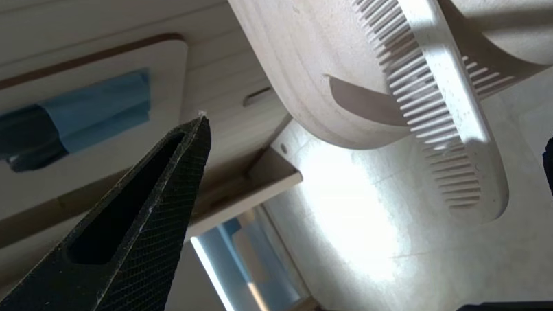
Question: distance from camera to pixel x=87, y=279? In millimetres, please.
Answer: 78 mm.

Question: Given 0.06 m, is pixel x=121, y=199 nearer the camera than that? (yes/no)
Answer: No.

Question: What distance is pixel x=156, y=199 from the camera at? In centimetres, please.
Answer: 9.6 cm.

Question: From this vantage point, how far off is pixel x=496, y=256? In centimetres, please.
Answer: 130.3 cm.

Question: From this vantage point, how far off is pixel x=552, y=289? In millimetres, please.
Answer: 1150 mm.

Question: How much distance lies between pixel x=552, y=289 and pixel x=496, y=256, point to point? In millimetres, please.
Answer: 188 mm.

